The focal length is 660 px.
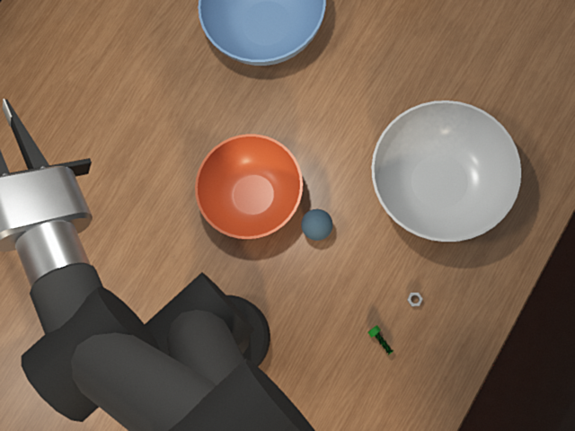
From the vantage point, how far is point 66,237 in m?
0.57

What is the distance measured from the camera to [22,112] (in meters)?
0.92

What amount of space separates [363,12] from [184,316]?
52.3 centimetres

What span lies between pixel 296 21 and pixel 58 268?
0.51 metres

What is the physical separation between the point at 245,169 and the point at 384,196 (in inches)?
7.34

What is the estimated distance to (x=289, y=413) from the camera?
39.0 cm

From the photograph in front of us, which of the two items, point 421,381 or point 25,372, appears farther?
point 421,381

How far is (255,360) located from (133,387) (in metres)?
0.34

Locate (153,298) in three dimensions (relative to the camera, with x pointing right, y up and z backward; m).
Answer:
(-0.172, -0.106, -0.843)

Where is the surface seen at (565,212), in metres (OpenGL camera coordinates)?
(0.347, 0.004, -0.820)

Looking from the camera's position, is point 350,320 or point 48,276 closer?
point 48,276

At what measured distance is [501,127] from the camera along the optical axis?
79.1 cm

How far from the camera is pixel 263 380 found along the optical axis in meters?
0.41

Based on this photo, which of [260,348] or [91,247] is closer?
[260,348]

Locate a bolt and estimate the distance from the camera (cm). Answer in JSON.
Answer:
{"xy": [380, 338], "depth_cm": 79.5}

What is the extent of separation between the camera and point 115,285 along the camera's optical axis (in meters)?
0.85

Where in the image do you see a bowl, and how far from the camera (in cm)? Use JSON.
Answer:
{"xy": [446, 171], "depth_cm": 84.1}

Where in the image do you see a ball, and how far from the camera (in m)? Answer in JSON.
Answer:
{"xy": [316, 224], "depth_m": 0.804}

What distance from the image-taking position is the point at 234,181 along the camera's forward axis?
86.2 centimetres

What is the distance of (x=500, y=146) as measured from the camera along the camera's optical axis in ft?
2.65
